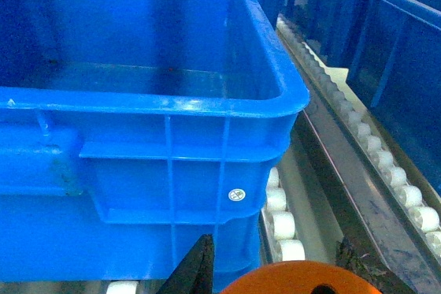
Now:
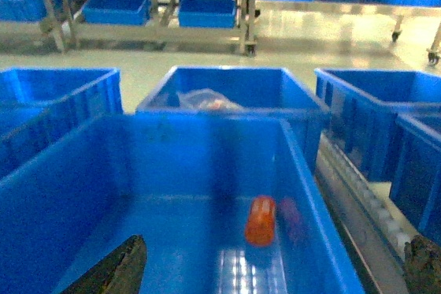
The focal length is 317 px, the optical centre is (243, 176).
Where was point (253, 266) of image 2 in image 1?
hidden
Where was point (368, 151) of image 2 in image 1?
[329, 32]
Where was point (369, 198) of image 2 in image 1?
[326, 82]
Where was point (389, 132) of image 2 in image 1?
[353, 4]
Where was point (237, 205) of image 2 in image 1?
[184, 76]
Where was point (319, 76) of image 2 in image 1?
out of view
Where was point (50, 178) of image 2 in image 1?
out of view
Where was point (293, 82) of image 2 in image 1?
out of view
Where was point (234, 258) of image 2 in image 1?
hidden
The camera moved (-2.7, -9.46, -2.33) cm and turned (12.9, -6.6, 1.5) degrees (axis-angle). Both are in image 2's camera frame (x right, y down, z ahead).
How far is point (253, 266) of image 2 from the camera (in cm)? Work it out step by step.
Match in image 1: hidden, so can't triangulate
Depth by eye ≈ 45.1 cm
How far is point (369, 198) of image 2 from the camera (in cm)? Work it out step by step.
Match in image 1: (326, 82)
Lens distortion: small
With the camera's turn undone = (326, 82) rotated by (-12.9, 6.6, -1.5) degrees = (361, 151)
Disparity in y = 151 − 198 = -47 px
Pixels from centre = 151 − 176 = -25 px
Depth = (focal length × move down − pixels from centre × move ahead) / disparity = (317 × (-9.46) − (-25) × (-2.33)) / (-47) = (-2998.82 − 58.25) / (-47) = -3057.07 / (-47) = 65.0 cm
